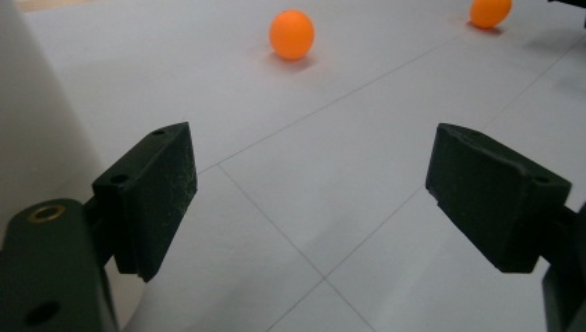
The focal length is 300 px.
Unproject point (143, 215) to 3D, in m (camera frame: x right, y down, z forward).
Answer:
(-0.035, 0.012, 0.071)

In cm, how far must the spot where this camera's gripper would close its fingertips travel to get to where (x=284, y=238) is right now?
6.1

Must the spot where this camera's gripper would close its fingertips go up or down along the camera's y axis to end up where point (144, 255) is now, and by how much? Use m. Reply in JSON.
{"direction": "down", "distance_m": 0.027}

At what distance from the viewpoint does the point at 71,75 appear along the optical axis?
23.6 cm

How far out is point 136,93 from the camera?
0.737 feet

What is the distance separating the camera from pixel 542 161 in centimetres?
20.4

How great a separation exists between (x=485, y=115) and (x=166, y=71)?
0.857ft

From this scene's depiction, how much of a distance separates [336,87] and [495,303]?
179 millimetres

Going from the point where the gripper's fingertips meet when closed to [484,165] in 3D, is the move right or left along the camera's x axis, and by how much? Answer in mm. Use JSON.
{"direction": "right", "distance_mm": 46}

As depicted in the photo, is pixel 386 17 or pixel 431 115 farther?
pixel 386 17

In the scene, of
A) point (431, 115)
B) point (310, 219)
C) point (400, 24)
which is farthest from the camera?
point (400, 24)

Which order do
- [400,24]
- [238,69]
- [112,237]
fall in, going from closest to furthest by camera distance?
[112,237] → [238,69] → [400,24]

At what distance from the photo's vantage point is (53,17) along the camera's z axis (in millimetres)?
304

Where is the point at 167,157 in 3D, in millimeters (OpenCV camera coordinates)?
(-35, -3, 83)

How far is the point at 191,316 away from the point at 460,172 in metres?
0.116

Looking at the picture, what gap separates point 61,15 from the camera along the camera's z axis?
1.011 feet

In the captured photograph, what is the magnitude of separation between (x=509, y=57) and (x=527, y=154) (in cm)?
15.9

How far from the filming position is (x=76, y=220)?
6.3 cm

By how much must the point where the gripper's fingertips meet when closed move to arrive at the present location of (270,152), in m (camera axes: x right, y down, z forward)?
(-0.019, -0.004, 0.084)

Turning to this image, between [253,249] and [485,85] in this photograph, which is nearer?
[253,249]

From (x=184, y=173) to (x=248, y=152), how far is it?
0.318 ft

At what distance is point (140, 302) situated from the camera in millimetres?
127

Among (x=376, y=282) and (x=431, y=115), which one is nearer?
(x=376, y=282)

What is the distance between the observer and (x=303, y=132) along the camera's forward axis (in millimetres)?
208

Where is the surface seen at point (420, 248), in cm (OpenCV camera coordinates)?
(6.6, 4.2, 15.3)

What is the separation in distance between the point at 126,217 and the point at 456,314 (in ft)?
0.457

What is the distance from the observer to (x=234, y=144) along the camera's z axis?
195 mm
